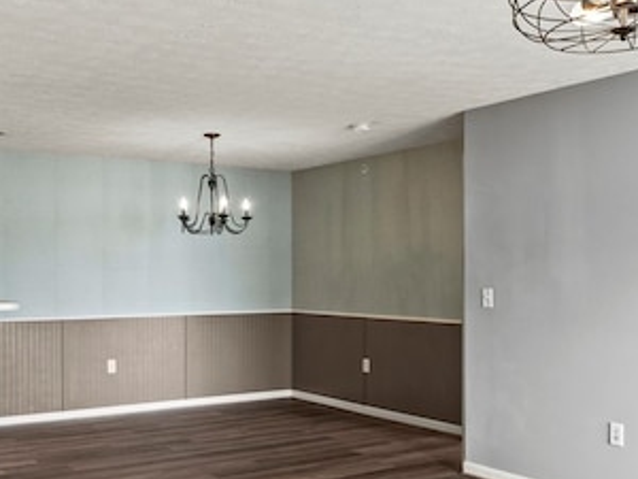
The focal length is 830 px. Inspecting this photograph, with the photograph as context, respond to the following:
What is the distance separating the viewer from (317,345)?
8.54m

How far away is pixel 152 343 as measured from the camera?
26.2 ft

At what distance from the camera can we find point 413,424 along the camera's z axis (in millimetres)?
7246

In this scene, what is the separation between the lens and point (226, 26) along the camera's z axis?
3.66 metres

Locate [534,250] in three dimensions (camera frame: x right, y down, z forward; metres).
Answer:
(1.31, 0.07, 5.13)

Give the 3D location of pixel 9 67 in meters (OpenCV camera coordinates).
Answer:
(-1.61, -0.89, 4.31)

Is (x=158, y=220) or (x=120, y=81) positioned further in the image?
(x=158, y=220)

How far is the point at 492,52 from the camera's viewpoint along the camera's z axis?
13.6 ft

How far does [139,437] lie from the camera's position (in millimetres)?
6635

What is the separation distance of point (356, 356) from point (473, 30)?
15.5ft

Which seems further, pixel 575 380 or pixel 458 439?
pixel 458 439

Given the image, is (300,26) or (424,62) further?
(424,62)

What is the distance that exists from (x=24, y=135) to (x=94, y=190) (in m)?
1.37

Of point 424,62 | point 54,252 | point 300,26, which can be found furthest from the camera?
point 54,252

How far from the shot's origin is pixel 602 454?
184 inches

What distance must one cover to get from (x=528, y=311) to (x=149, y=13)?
2.95m

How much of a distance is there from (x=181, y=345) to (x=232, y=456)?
2.36m

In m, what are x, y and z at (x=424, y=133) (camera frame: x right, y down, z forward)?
(0.81, -0.82, 6.50)

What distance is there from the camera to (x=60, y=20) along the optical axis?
11.6ft

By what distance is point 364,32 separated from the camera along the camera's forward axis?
12.5 feet

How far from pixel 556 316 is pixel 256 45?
2.40m

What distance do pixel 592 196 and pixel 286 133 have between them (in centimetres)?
252

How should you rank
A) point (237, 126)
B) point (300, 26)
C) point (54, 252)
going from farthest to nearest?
point (54, 252) > point (237, 126) > point (300, 26)
